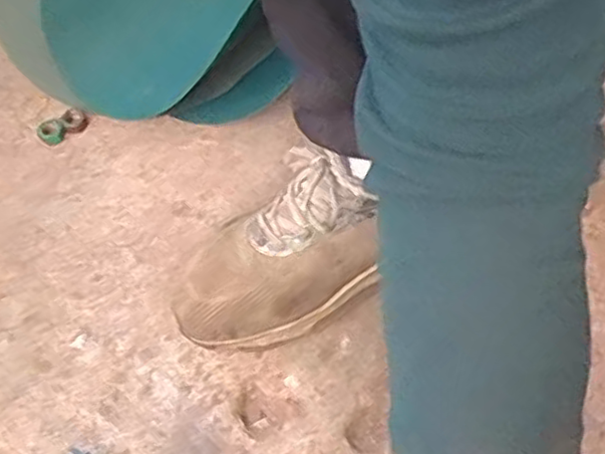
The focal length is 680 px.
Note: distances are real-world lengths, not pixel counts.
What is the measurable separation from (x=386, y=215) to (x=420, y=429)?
4.25 inches

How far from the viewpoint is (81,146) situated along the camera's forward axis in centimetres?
67.9

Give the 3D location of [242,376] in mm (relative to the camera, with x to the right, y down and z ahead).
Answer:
(-49, 122, 556)

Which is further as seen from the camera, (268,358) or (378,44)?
(268,358)

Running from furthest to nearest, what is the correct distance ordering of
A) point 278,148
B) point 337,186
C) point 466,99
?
point 278,148
point 337,186
point 466,99

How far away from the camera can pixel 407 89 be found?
0.293 m

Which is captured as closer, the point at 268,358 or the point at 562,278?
the point at 562,278

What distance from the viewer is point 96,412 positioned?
1.773ft

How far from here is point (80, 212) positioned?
2.088ft

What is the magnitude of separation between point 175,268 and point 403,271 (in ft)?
1.030

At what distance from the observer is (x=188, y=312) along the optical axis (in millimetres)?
527

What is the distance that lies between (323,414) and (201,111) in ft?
1.072

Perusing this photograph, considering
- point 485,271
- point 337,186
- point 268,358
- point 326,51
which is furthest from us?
point 268,358

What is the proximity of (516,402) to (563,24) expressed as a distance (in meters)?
0.176

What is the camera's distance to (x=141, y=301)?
0.591m

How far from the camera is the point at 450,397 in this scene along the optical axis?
0.333 metres

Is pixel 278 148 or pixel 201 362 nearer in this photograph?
pixel 201 362

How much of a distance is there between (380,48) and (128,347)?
0.373 meters

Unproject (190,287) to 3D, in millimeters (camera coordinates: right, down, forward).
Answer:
(-89, 48, 533)

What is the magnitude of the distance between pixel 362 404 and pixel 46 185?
1.202 feet

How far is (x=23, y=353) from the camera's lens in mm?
567

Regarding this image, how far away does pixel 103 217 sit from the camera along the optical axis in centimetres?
63.4

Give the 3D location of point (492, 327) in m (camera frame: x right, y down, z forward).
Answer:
(0.090, 0.048, 0.329)
